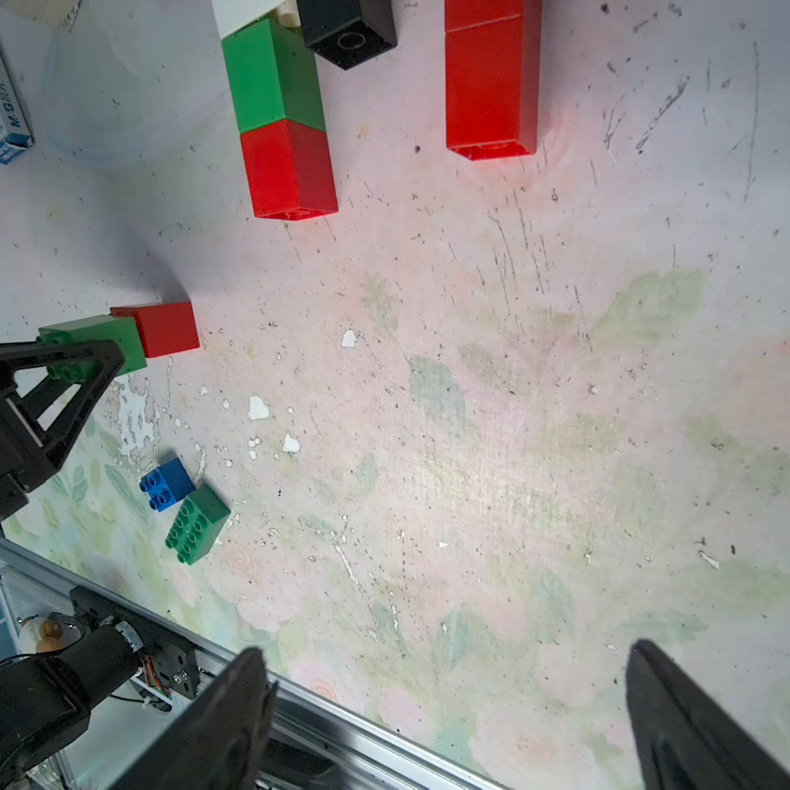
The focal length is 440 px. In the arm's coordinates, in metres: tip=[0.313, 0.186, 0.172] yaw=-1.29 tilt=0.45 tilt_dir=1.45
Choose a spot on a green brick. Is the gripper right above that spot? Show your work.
Green brick: pixel (270, 61)
Where the gripper would land: (565, 424)
Error right in the image ≈ -0.147 m
Error up in the image ≈ 0.164 m
Image right, in the arm's axes = (cos(yaw), sin(yaw)) = (cos(-1.29), sin(-1.29)) = (0.277, -0.961)
Image up, in the arm's axes = (-sin(yaw), cos(yaw)) = (0.961, 0.277)
Move = error right × image right + error up × image up = -0.147 × (0.277, -0.961) + 0.164 × (0.961, 0.277) = (0.117, 0.187) m
New position = tip + move = (0.313, 0.186) + (0.117, 0.187) = (0.430, 0.373) m
Length of the move = √(0.117² + 0.187²) = 0.221 m
Lined up (within 0.02 m)? 0.221 ≥ 0.02, so no
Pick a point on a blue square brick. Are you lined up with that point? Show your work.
Blue square brick: pixel (169, 484)
Where the gripper would land: (565, 424)
Error right in the image ≈ -0.313 m
Error up in the image ≈ -0.089 m
Image right, in the arm's axes = (cos(yaw), sin(yaw)) = (cos(-1.29), sin(-1.29)) = (0.277, -0.961)
Image up, in the arm's axes = (-sin(yaw), cos(yaw)) = (0.961, 0.277)
Move = error right × image right + error up × image up = -0.313 × (0.277, -0.961) + (-0.089) × (0.961, 0.277) = (-0.172, 0.276) m
New position = tip + move = (0.313, 0.186) + (-0.172, 0.276) = (0.141, 0.462) m
Length of the move = √((-0.172)² + 0.276²) = 0.325 m
Lined up (within 0.02 m)? 0.325 ≥ 0.02, so no
